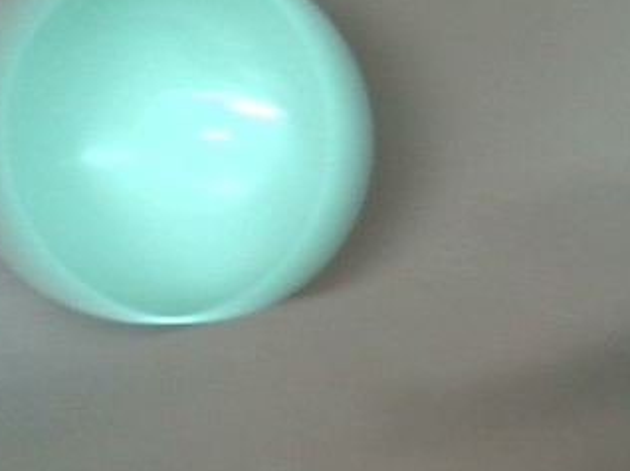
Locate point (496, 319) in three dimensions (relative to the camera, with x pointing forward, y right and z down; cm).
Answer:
(33.1, 8.0, 3.7)

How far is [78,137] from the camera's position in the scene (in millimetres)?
325

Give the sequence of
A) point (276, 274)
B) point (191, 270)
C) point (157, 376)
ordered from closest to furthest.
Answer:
point (276, 274), point (191, 270), point (157, 376)

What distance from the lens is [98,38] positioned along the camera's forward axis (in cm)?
31.7

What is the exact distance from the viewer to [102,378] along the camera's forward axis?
34.8 centimetres

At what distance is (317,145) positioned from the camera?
11.99 inches

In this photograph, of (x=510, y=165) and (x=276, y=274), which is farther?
(x=510, y=165)

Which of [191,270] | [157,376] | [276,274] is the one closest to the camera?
[276,274]

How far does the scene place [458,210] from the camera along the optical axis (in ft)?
1.092

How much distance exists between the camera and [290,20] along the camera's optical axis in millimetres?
289

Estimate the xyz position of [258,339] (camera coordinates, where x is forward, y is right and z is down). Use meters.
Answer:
(0.341, -0.024, 0.046)

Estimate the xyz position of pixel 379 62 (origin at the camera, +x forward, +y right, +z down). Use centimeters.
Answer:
(33.6, 2.8, -7.2)

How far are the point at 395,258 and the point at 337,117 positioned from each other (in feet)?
0.244

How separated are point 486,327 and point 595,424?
0.067 metres

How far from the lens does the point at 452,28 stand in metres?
0.334

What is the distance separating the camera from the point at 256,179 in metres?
0.329

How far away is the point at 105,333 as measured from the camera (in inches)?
13.69

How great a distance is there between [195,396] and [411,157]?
141mm

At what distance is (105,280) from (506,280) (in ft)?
0.539

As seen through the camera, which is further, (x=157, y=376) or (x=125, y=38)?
(x=157, y=376)

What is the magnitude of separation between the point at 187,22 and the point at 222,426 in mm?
168

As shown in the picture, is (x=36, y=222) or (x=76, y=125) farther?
(x=76, y=125)
